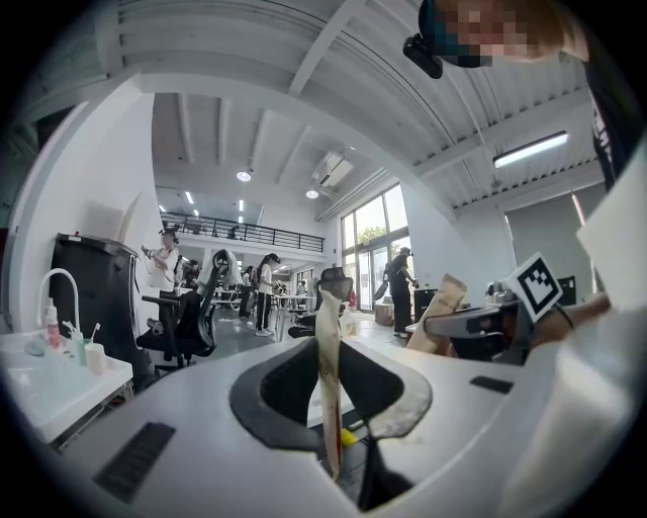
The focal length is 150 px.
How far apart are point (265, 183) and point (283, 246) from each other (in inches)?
118.07

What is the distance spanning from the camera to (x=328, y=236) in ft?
22.496

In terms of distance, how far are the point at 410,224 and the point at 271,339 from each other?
14.141 feet

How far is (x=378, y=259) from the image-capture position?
5.073 meters

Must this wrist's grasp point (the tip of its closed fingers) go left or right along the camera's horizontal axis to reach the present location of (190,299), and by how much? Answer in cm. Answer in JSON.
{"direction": "left", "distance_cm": 102.4}

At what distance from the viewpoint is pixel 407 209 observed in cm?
394.0

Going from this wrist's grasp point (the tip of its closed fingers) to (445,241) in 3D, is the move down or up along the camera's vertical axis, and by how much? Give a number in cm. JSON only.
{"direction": "up", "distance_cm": 49.9}

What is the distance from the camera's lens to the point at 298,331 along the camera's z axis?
142.4cm

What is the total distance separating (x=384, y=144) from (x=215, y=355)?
10.597 feet

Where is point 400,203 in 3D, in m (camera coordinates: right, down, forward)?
(2.401, -1.798, 4.410)

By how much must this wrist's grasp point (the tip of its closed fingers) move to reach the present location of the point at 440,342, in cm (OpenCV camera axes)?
(15.6, 6.4, 6.2)

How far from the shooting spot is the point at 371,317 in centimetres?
451.6

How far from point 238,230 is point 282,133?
3.980m

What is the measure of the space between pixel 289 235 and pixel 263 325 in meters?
4.508

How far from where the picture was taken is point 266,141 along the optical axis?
4.374 metres

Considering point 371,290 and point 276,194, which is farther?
point 276,194

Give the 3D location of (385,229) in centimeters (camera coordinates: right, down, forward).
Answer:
(201.6, -104.0, 485.6)

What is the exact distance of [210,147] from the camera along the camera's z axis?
4.246m

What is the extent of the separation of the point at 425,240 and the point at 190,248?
306.86 inches

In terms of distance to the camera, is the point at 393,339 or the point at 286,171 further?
the point at 286,171

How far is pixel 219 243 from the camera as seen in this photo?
196.19 inches

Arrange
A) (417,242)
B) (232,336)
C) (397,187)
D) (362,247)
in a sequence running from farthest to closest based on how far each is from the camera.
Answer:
(362,247), (397,187), (417,242), (232,336)

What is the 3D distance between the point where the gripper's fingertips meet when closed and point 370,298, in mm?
5398

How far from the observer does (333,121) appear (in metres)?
1.124

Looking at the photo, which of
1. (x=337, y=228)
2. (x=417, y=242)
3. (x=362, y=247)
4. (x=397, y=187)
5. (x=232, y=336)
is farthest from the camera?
(x=337, y=228)

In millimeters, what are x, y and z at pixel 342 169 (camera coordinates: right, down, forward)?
(583, -3168, 4841)

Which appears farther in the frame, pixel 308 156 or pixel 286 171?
pixel 286 171
